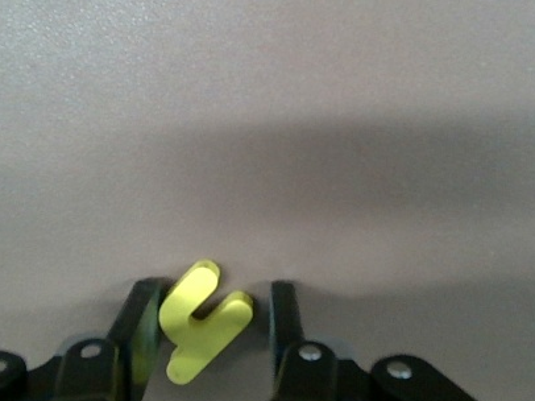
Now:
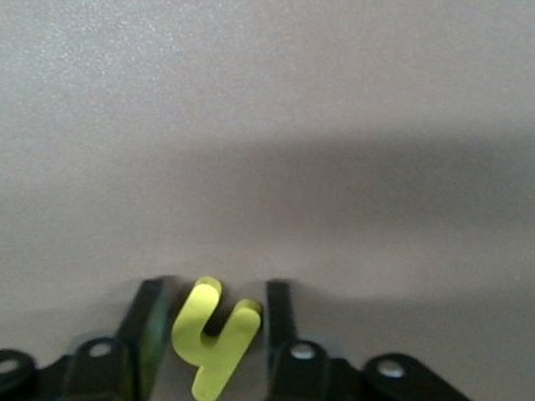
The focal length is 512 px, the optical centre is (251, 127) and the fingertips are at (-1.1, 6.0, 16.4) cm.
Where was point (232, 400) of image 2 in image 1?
[222, 394]
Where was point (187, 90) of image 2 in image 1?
[161, 62]
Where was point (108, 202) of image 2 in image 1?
[80, 177]
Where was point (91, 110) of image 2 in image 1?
[61, 81]
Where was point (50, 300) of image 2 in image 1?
[32, 291]
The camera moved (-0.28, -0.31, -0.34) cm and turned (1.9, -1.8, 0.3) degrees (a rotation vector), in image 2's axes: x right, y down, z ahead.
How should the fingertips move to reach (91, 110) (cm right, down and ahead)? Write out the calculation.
Match in image 1: (61, 81)
Lens distortion: small
Corrected for the turn = (61, 81) rotated by (-1.9, 1.8, -0.3) degrees = (79, 99)
Shift in x = 79 - 91 = -12 px
Pixels from centre = 79 - 251 = -172 px
Depth = (focal length * move right - pixels from centre * move ahead) / shift = (512 * (-0.28) - (-172) * (-0.34)) / (-12) = (-143.36 - 58.48) / (-12) = -201.84 / (-12) = 16.8 cm
Right of the camera = (x - centre x) * depth / focal length = (91 - 251) * 16.8 / 512 = -5.2 cm
Down from the camera = (y - centre y) * depth / focal length = (110 - 127) * 16.8 / 512 = -0.6 cm
Offset = (right, down, depth) - fingertips = (-5.2, -0.6, 16.8) - (-1.1, 6.0, 16.4) = (-4.1, -6.6, 0.4) cm
Would the fingertips close on that exact spot? no
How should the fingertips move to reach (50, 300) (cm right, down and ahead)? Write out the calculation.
Match in image 1: (32, 291)
Lens distortion: too large to triangulate
Depth by eye: about 16.5 cm
Right of the camera = (x - centre x) * depth / focal length = (50 - 251) * 16.5 / 512 = -6.5 cm
Down from the camera = (y - centre y) * depth / focal length = (300 - 127) * 16.5 / 512 = 5.6 cm
Offset = (right, down, depth) - fingertips = (-6.5, 5.6, 16.5) - (-1.1, 6.0, 16.4) = (-5.4, -0.4, 0.1) cm
Would the fingertips close on that exact spot? no
